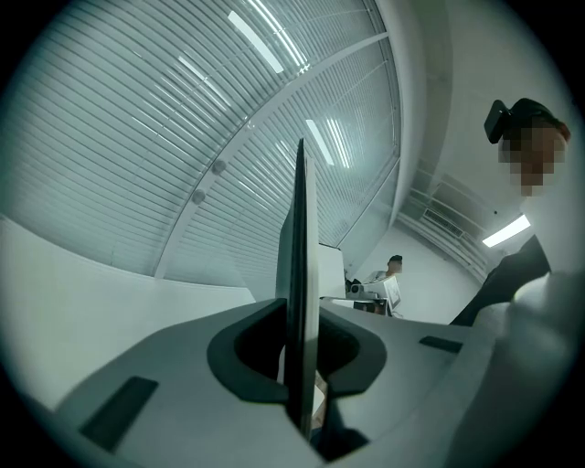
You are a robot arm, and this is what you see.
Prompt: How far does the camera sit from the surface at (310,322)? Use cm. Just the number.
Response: 7.4

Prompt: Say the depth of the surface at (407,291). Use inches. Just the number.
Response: 97.7

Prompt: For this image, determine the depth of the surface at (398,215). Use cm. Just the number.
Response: 293.1

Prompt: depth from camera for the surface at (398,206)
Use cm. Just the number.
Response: 239.9

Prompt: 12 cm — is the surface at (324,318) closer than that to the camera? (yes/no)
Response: yes

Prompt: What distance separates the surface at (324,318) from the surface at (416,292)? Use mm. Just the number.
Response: 3860

